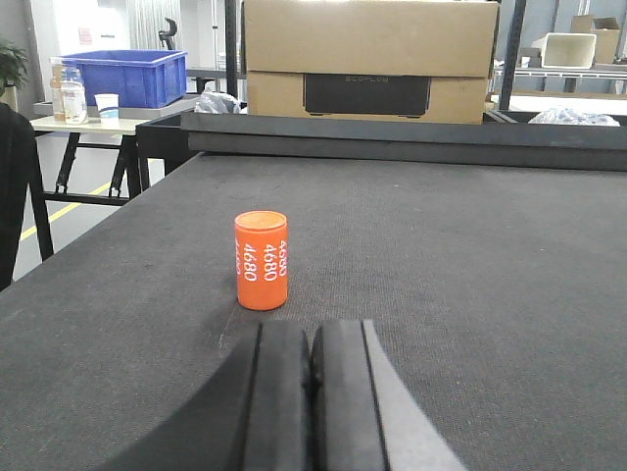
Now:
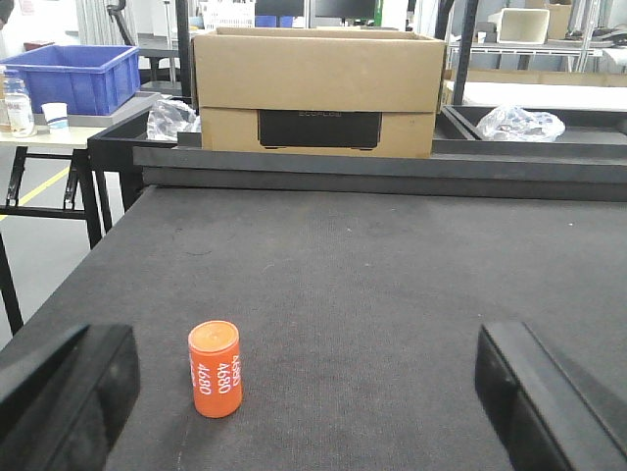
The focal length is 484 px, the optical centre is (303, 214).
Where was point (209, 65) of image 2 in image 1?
[258, 27]
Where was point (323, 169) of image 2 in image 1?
[369, 135]
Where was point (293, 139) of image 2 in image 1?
[339, 106]
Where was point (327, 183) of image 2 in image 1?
[373, 151]
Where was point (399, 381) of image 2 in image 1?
[456, 293]
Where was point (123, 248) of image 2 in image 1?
[168, 193]
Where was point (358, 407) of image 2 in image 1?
[412, 310]
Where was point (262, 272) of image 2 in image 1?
[306, 212]
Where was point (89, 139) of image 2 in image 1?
[138, 126]
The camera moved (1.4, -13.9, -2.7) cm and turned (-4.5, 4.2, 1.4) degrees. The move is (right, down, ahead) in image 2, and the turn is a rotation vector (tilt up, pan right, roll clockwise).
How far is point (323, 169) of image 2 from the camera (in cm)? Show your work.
Same point in image 1: (369, 135)
Lens distortion: small
With the camera's turn undone = (369, 135) rotated by (4.5, -4.2, -1.4) degrees = (331, 95)
Parallax in y = 95 − 169 = -74 px
Pixels from centre = 95 − 214 = -119 px
Depth = (focal length × move down − pixels from centre × move ahead) ÷ parallax = (484 × (-13.9) − (-119) × (-2.7)) ÷ (-74) = (-6727.6 − 321.3) ÷ (-74) = -7048.9 ÷ (-74) = 95.3 cm
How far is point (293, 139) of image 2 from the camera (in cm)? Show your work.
Same point in image 1: (339, 106)
Lens distortion: small
With the camera's turn undone = (339, 106) rotated by (4.5, -4.2, -1.4) degrees = (301, 65)
Parallax in y = 65 − 139 = -74 px
Pixels from centre = 65 − 214 = -149 px
Depth = (focal length × move down − pixels from centre × move ahead) ÷ parallax = (484 × (-13.9) − (-149) × (-2.7)) ÷ (-74) = (-6727.6 − 402.3) ÷ (-74) = -7129.9 ÷ (-74) = 96.3 cm
